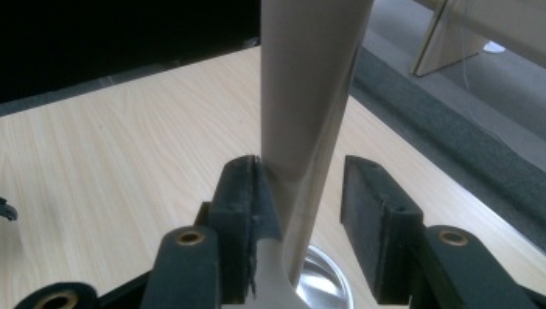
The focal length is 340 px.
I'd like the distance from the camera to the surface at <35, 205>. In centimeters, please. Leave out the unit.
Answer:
41.1
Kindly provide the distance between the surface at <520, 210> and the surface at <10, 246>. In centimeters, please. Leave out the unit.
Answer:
152.7
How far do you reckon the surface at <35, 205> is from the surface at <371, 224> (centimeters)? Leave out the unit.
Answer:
46.1
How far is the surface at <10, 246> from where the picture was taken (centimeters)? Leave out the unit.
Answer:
37.6
